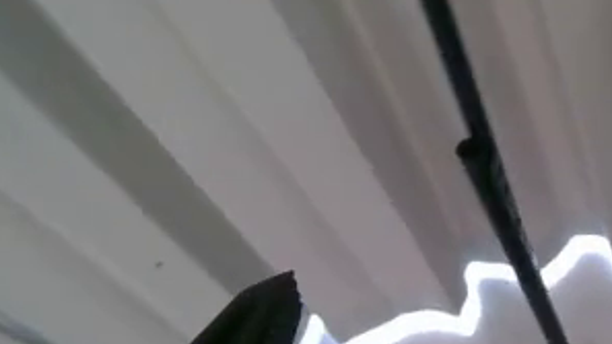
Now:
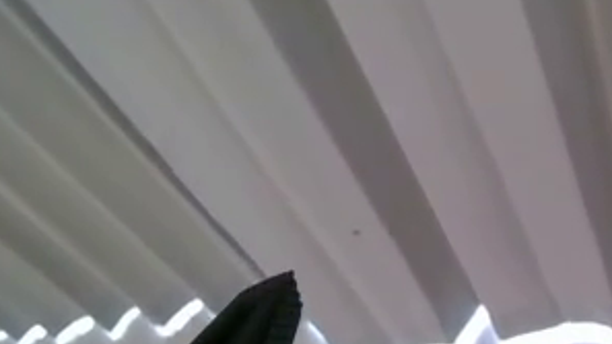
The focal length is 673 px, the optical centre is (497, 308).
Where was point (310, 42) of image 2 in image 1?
[47, 73]
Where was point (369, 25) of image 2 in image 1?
[115, 42]
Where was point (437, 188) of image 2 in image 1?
[235, 209]
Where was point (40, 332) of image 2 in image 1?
out of view
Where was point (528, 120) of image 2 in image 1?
[314, 115]
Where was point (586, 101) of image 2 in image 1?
[367, 86]
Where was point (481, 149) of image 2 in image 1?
[272, 156]
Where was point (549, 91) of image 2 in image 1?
[328, 80]
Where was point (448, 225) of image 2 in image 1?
[256, 246]
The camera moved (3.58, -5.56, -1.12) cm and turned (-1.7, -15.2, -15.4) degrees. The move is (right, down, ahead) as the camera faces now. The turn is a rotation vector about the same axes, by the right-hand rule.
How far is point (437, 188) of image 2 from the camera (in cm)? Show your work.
Same point in image 1: (235, 209)
Lens distortion: small
Corrected for the turn = (235, 209) rotated by (1.7, 15.2, 15.4) degrees = (458, 155)
Parallax in y = 155 - 188 = -33 px
Pixels from centre = 155 - 308 = -153 px
Depth = (focal length · move down - pixels from centre · move ahead) / parallax = (673 · (-5.56) - (-153) · (-1.12)) / (-33) = (-3741.88 - 171.36) / (-33) = -3913.24 / (-33) = 118.6 cm
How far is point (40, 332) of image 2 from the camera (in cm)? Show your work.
Same point in image 1: out of view, so can't triangulate
Depth by eye ≈ 186.4 cm
